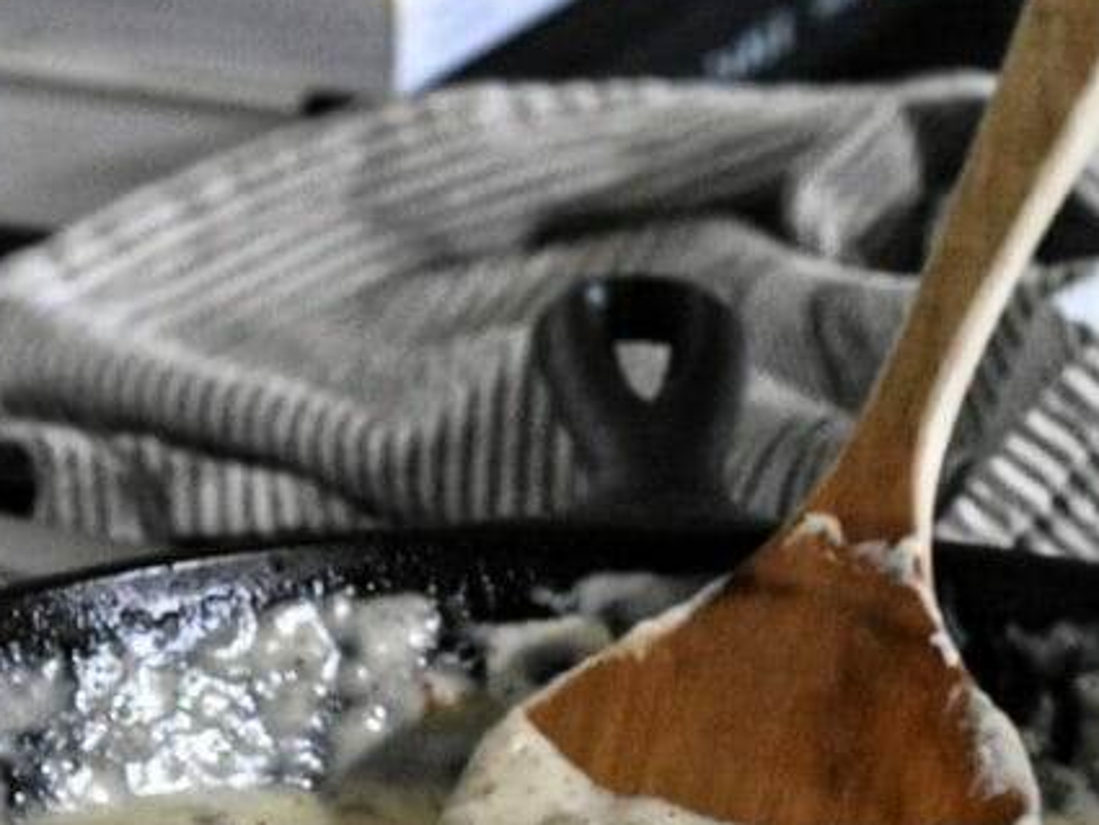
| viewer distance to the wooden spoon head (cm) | 132 |
